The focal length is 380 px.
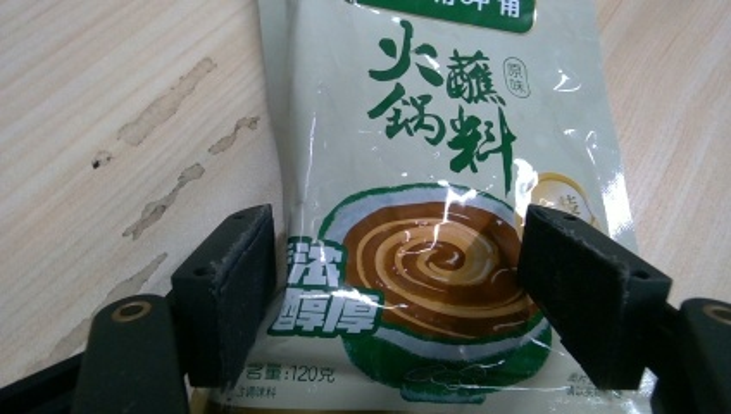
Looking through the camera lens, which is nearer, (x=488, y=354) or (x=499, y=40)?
(x=488, y=354)

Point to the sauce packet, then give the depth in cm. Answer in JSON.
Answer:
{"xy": [431, 173], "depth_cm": 9.3}

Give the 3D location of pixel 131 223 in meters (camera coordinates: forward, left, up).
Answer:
(0.108, 0.068, -0.005)

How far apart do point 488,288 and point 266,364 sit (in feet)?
0.172

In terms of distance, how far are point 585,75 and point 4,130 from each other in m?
0.186

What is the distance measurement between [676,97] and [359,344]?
15.2 centimetres

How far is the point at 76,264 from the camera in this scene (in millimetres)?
103

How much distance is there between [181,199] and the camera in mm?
112

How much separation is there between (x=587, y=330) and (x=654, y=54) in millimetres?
134

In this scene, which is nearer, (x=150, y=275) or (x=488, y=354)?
(x=488, y=354)

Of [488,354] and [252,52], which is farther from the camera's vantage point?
[252,52]

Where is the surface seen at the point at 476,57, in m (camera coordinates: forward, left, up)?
(0.109, -0.032, 0.044)

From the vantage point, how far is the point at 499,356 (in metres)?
0.083

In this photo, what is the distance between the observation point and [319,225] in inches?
3.40

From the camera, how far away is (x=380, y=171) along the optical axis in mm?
91

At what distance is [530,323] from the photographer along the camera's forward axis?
0.086 metres

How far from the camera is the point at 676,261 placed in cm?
12.0

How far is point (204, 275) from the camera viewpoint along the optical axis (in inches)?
2.58
